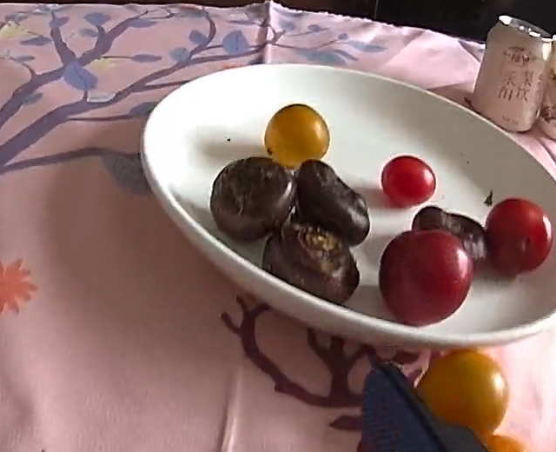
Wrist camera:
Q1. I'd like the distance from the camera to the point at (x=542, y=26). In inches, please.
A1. The estimated depth of the point at (x=542, y=26) from the camera is 45.0in.

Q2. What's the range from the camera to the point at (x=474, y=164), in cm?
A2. Seen from the camera, the point at (x=474, y=164) lies at a depth of 35.5cm.

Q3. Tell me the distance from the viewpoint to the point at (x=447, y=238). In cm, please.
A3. Along the camera's viewing axis, the point at (x=447, y=238) is 22.0cm out.

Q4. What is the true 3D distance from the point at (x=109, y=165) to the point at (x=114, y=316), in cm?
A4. The estimated distance from the point at (x=114, y=316) to the point at (x=109, y=165) is 11.3cm.

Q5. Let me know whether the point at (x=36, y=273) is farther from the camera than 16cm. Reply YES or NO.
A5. YES.

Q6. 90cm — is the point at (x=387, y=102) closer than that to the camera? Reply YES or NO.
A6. YES.

